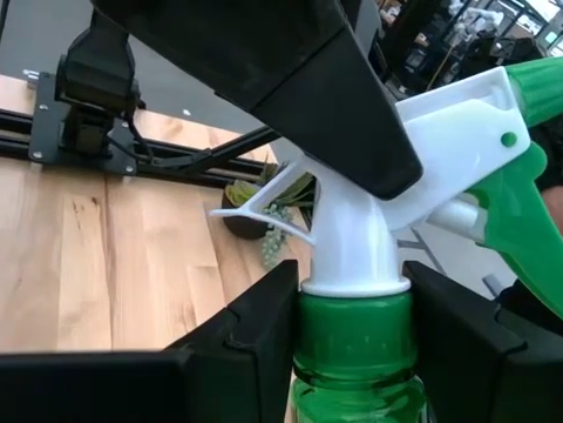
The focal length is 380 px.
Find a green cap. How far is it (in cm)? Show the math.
Pixel: (545, 81)
Edge pixels: (538, 60), (558, 114)
Apparent size = sqrt((558 - 538)^2 + (114 - 60)^2) = 58 px
Actual size: about 1.5 cm
Depth = focal length * actual size / apparent size = 380 * 1.5 / 58 = 9.8 cm
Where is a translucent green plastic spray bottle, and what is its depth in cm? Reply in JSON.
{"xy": [468, 119], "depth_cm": 8.8}
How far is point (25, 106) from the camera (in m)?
0.545
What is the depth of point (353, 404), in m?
0.079
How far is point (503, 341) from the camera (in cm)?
6.2
